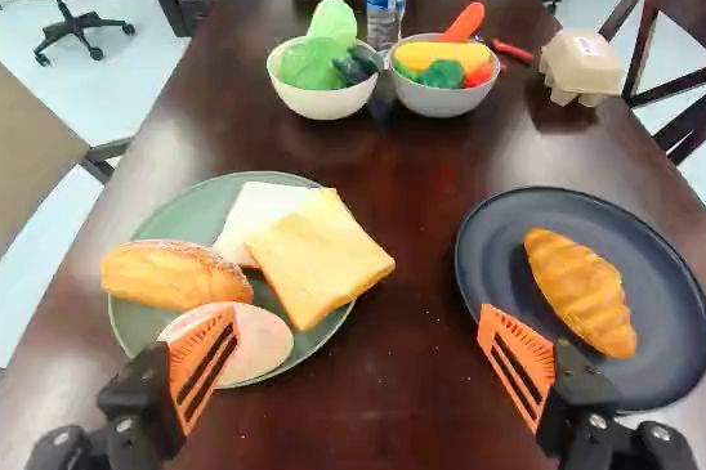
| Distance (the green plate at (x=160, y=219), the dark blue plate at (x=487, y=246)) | 14.9 inches |
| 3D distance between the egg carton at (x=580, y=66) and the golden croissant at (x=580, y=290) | 15.3 inches |
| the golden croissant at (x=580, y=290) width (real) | 2.8 inches |
